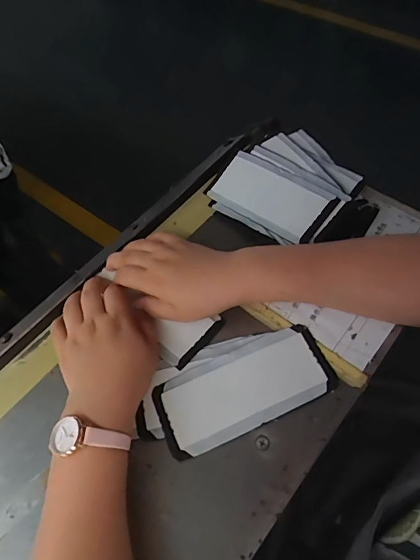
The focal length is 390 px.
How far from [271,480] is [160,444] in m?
0.10

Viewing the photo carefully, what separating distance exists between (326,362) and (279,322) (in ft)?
0.20

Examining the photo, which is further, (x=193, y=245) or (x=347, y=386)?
(x=193, y=245)

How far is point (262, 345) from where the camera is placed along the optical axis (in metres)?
0.38

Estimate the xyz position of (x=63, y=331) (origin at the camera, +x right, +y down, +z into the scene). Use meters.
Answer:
(-0.140, 0.049, 0.374)

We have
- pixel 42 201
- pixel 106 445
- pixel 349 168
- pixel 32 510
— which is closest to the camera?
pixel 106 445

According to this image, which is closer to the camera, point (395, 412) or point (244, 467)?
point (244, 467)

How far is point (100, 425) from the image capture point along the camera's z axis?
0.30 metres

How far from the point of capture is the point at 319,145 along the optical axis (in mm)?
474

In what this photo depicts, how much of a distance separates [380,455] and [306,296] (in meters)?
0.23

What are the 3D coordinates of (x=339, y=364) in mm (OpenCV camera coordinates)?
(123, 81, 376)

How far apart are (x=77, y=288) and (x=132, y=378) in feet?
0.46

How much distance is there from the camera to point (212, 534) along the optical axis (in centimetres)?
31.4

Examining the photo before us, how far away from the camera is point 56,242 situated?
3.821 ft

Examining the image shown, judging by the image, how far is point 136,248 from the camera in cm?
40.8

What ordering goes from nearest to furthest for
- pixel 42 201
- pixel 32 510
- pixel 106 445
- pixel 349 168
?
pixel 106 445 → pixel 32 510 → pixel 349 168 → pixel 42 201

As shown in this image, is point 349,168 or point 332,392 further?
point 349,168

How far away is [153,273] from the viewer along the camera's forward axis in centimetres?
38.7

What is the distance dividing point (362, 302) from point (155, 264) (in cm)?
20.1

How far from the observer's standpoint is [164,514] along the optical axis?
322 millimetres

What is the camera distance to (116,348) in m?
0.34

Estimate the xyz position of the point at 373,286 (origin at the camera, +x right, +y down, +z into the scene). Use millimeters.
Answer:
(149, 6, 358)

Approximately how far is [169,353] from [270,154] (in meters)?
0.26
